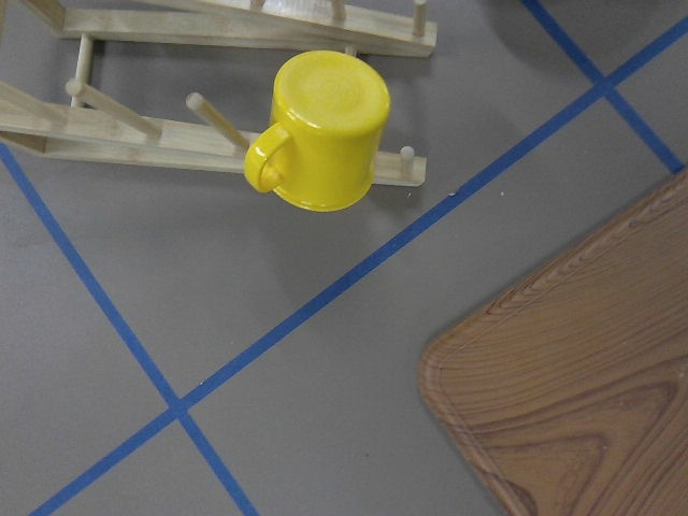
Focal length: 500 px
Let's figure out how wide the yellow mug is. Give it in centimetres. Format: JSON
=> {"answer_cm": 6.4}
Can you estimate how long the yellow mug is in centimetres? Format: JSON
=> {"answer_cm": 9.3}
